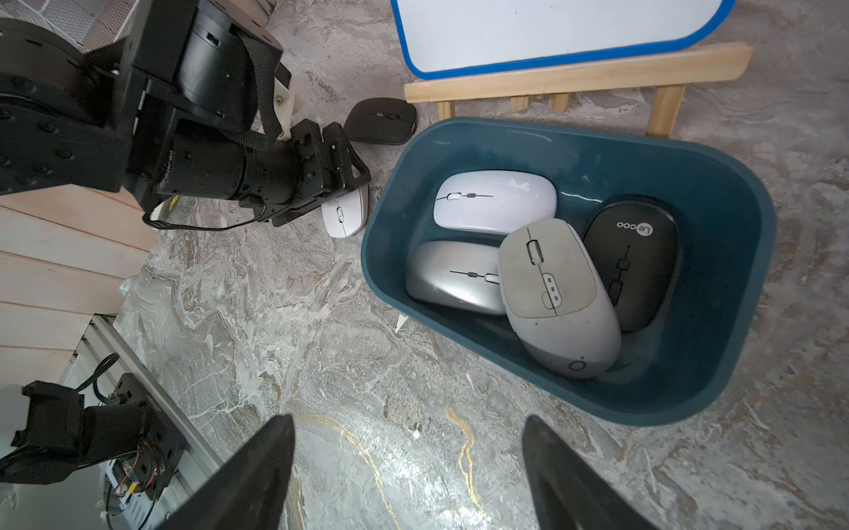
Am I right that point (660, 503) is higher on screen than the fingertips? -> No.
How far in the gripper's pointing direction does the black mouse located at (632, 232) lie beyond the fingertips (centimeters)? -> 14 cm.
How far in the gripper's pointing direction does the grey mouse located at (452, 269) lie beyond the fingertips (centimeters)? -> 17 cm.
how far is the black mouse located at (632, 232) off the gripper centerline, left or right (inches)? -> 6 in right.
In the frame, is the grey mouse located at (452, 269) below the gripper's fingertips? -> No.
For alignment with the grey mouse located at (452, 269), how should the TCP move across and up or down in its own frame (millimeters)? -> 38 mm right, then 37 mm down.
